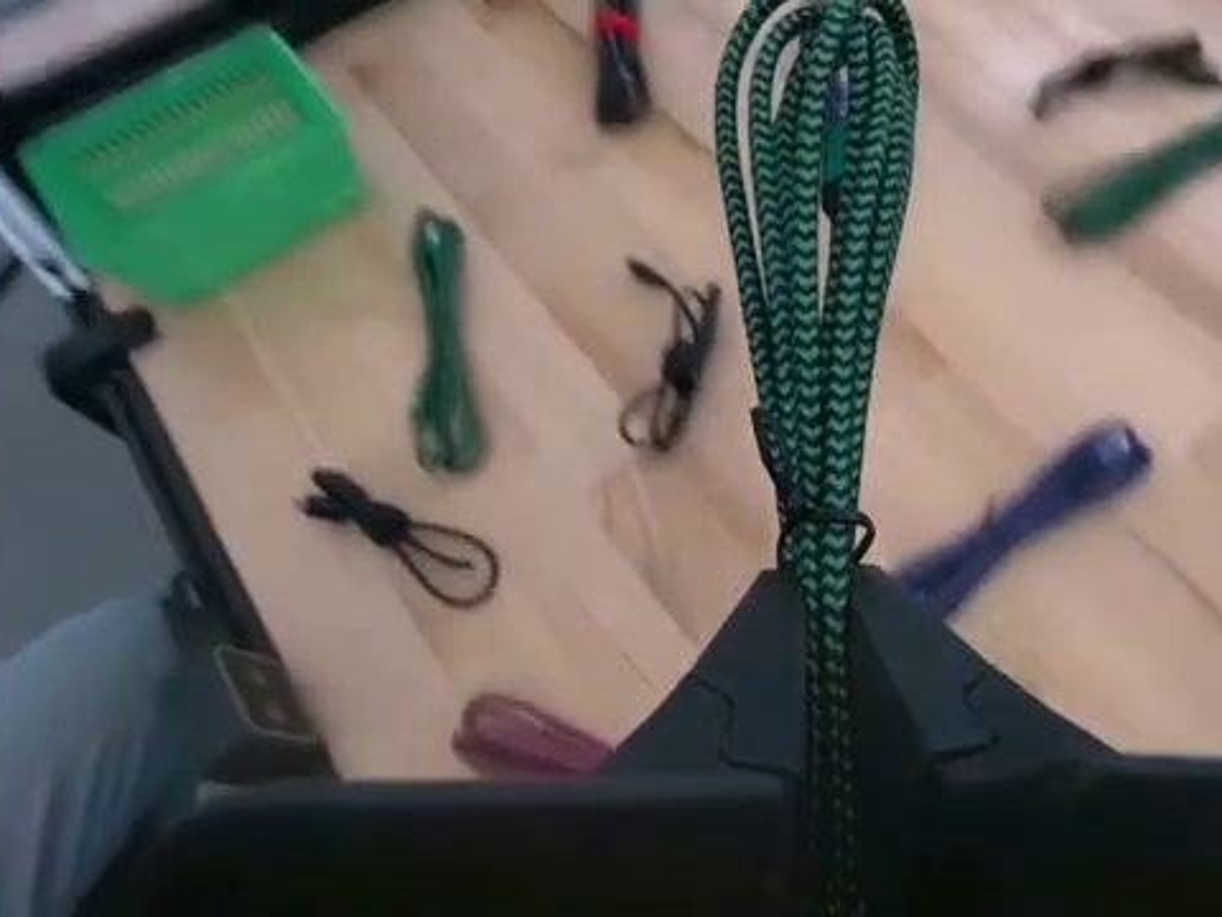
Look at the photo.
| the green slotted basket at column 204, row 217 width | 15.6 centimeters |
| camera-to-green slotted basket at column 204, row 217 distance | 43.0 centimeters |
